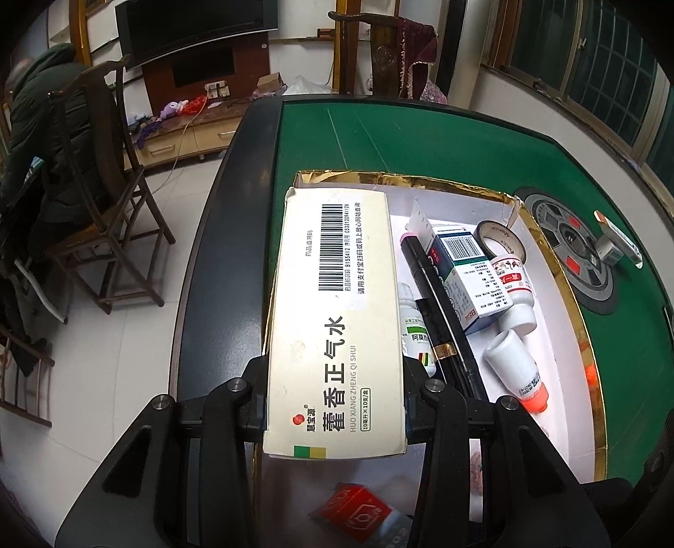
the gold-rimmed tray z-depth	17.5 cm
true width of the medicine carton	4.5 cm
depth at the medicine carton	8.8 cm
